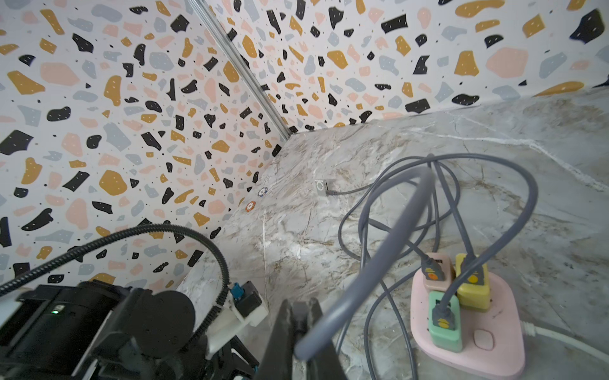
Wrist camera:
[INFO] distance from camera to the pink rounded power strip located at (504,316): 217 mm
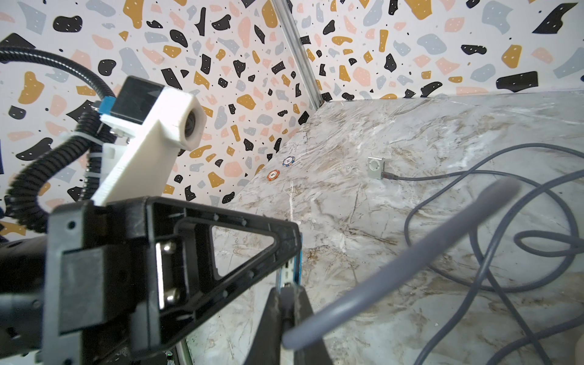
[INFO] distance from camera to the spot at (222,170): 652 mm
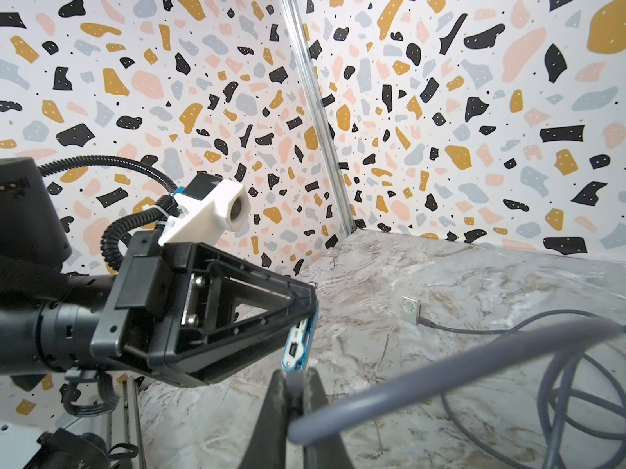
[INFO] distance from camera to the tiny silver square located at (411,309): 466 mm
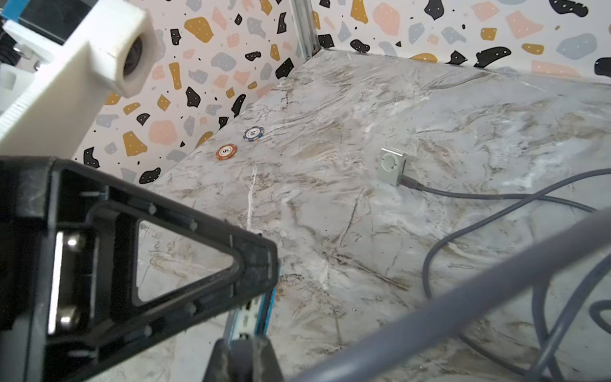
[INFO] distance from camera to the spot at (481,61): 600 mm
